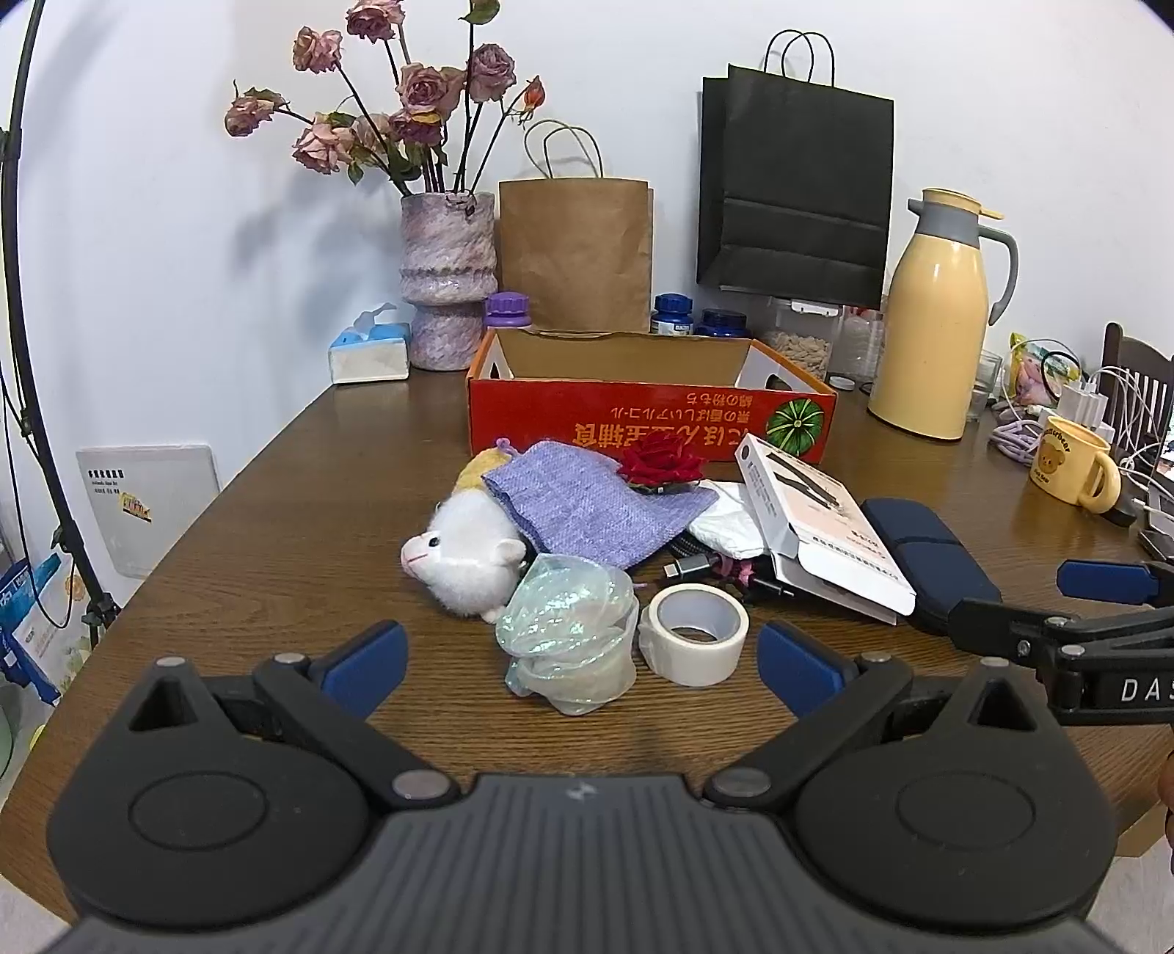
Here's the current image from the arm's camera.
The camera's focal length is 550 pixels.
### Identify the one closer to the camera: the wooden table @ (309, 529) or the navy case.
the navy case

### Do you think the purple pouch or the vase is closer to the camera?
the purple pouch

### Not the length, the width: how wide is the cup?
about 5.6 centimeters

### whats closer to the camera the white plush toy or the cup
the cup

